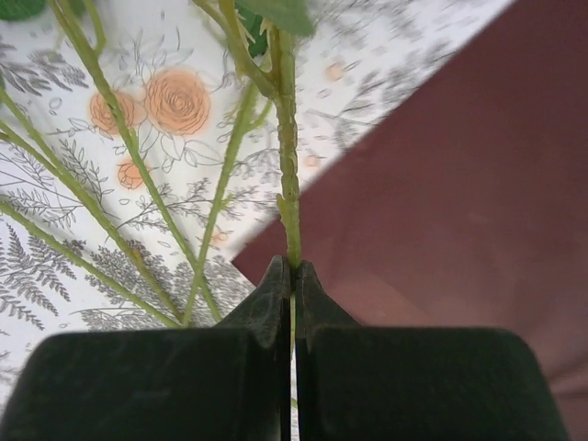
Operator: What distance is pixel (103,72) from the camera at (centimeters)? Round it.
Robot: I'd estimate 21 centimeters.
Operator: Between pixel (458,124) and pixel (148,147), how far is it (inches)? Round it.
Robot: Straight line: 8 inches.
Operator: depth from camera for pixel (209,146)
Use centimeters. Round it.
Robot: It's about 23 centimeters away.
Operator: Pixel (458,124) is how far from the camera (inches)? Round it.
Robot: Maybe 9 inches.
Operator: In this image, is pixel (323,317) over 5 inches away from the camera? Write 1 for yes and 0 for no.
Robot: 0
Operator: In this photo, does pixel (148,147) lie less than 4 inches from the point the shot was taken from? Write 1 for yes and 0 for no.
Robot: 0
